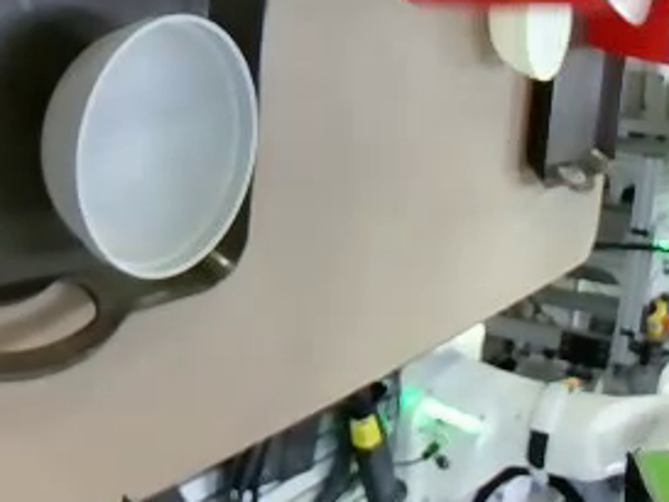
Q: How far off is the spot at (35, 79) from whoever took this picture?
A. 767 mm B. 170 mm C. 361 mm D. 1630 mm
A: C
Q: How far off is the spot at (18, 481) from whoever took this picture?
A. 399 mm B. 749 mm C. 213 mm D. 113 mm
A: A
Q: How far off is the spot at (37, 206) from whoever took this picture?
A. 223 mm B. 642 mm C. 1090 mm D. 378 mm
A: D
